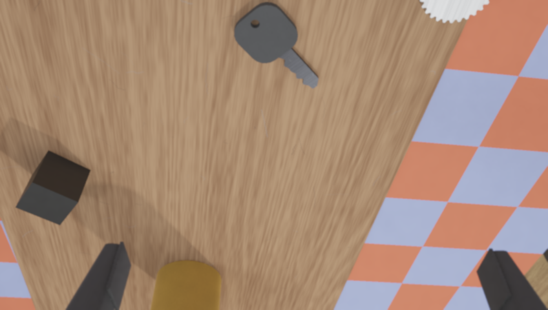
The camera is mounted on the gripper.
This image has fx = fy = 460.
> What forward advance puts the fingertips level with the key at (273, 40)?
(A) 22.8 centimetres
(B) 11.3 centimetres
(B)
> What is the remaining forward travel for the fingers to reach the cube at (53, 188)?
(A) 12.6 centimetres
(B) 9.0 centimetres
(B)
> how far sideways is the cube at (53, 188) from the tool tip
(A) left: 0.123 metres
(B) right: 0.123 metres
(A)
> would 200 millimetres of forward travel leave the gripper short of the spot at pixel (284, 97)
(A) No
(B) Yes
(A)
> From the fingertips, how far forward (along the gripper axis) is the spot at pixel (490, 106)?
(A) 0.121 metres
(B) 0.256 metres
(A)
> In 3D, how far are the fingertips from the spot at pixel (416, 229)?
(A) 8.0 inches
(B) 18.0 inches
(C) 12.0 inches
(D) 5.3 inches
(A)
